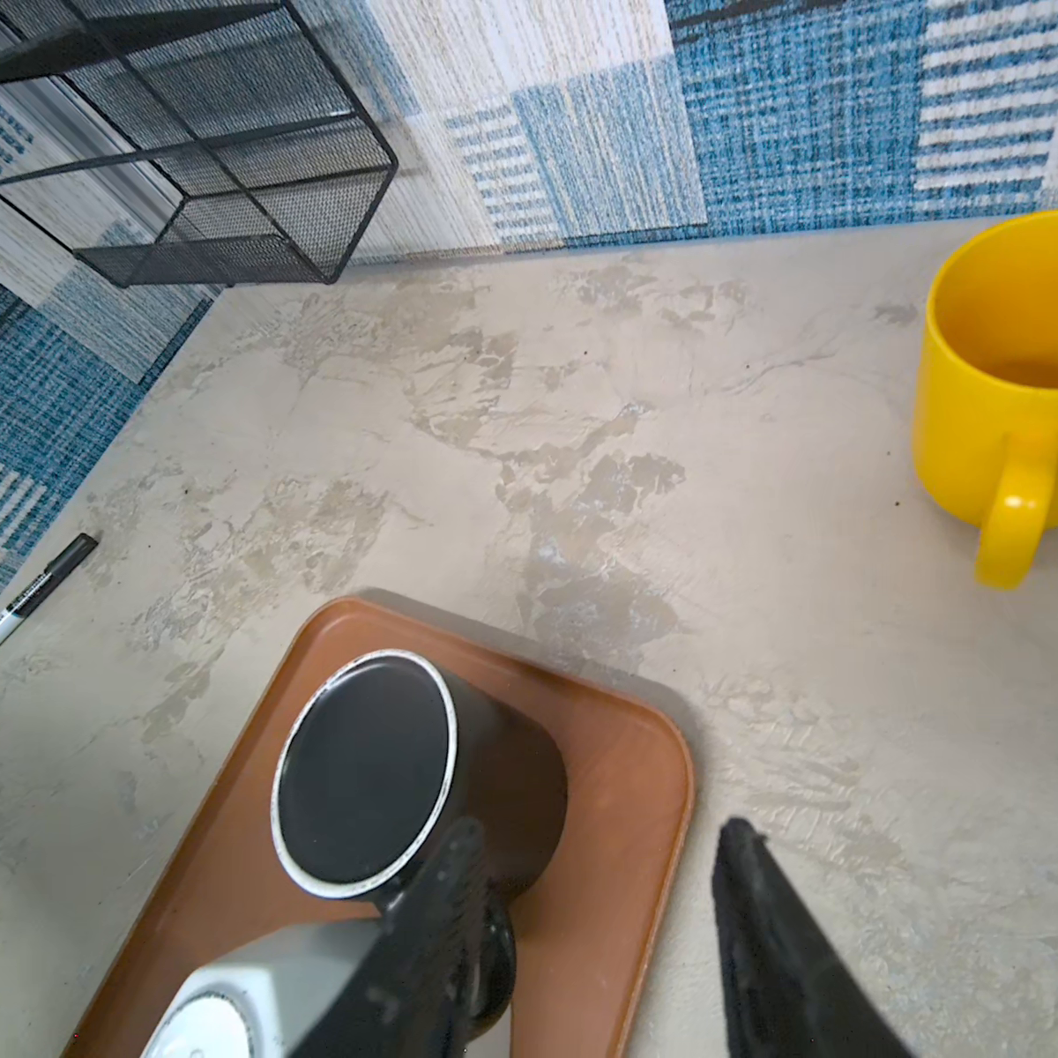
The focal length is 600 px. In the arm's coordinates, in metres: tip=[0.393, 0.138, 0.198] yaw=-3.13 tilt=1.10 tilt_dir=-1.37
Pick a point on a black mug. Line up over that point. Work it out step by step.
Black mug: at (368, 771)
Where the gripper would land: (755, 916)
Gap right in the picture ≈ -0.117 m
Gap up in the picture ≈ 0.040 m
Picture right, in the arm's axes = (cos(yaw), sin(yaw)) = (cos(-3.13), sin(-3.13)) = (-1.000, -0.012)
Picture up, in the arm's axes = (-sin(yaw), cos(yaw)) = (0.012, -1.000)
Move = gap right × picture right + gap up × picture up = -0.117 × (-1.000, -0.012) + 0.040 × (0.012, -1.000) = (0.117, -0.039) m
New position = tip + move = (0.393, 0.138) + (0.117, -0.039) = (0.510, 0.099) m
Distance to move = √(0.117² + (-0.039)²) = 0.123 m
Already lined up (within 0.02 m)? 0.123 ≥ 0.02, so no
